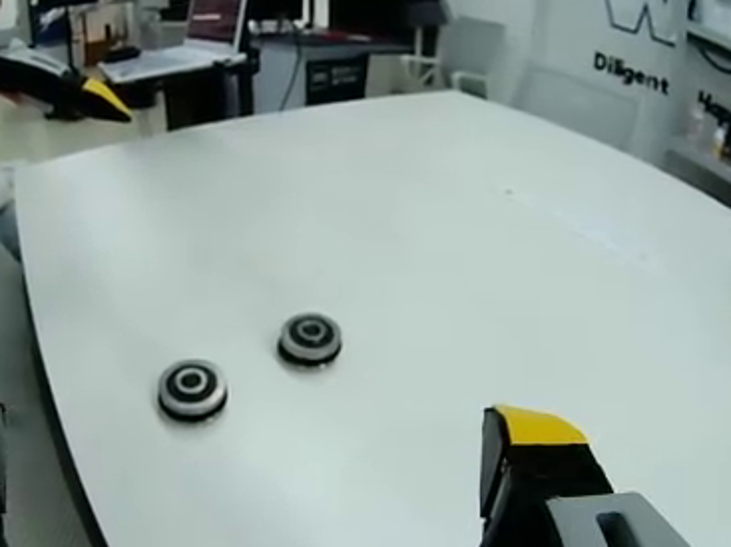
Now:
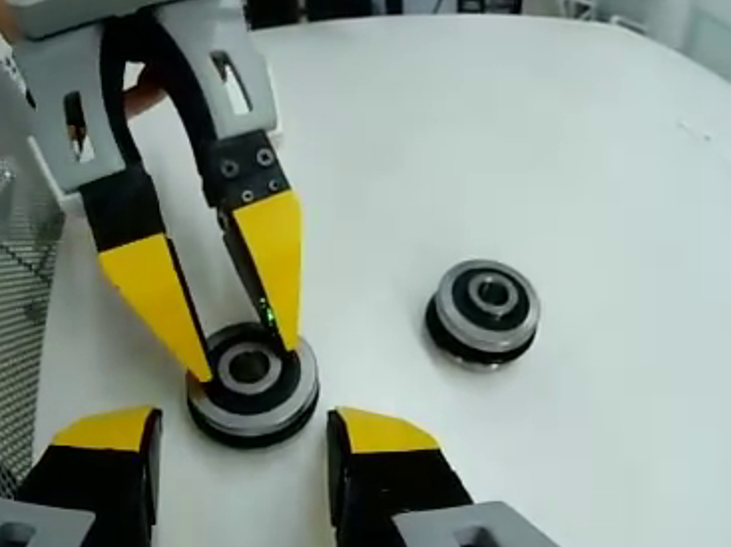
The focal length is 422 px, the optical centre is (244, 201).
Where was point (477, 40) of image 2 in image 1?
[318, 132]
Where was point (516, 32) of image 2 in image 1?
[355, 118]
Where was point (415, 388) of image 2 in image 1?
[277, 384]
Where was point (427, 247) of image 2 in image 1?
[274, 309]
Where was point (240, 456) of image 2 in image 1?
[193, 430]
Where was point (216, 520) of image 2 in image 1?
[191, 462]
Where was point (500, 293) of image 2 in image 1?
[316, 330]
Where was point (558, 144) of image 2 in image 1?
[369, 224]
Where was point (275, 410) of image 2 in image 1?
[208, 399]
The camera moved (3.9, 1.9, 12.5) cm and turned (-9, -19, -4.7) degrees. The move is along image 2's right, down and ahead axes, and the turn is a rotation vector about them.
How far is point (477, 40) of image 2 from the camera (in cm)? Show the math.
Match in image 1: (318, 132)
Lens distortion: too large to triangulate
Depth by eye ~ 45.9 cm
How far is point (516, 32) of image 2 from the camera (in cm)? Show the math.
Match in image 1: (355, 118)
Lens distortion: too large to triangulate
Depth by eye ~ 50.5 cm
